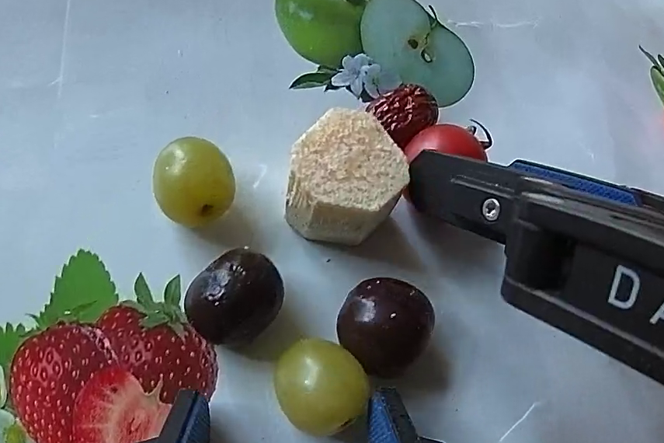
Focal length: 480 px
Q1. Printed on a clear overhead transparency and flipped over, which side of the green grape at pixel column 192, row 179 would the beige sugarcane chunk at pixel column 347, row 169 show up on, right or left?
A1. Left

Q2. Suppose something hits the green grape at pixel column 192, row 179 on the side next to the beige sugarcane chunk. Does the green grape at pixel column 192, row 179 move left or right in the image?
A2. Left

